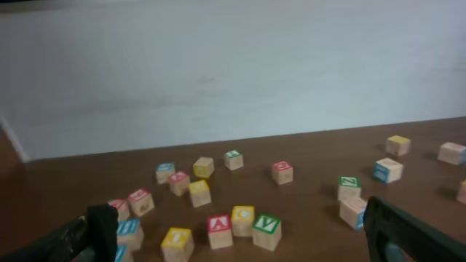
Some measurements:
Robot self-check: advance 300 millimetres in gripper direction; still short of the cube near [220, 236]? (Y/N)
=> N
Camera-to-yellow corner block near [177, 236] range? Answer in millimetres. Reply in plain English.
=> Along the camera's viewing axis, the yellow corner block near [177, 236] is 313 millimetres out.
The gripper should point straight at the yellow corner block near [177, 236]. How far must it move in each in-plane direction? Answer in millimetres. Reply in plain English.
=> To point right at the yellow corner block near [177, 236], I need to shift 74 millimetres to the left and 192 millimetres down.
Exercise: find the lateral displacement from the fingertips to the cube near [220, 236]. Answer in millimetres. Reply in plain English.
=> The side offset from the fingertips to the cube near [220, 236] works out to 16 millimetres to the left.
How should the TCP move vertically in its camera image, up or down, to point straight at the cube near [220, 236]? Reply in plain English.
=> In image space, the end effector points at the cube near [220, 236] after moving down.
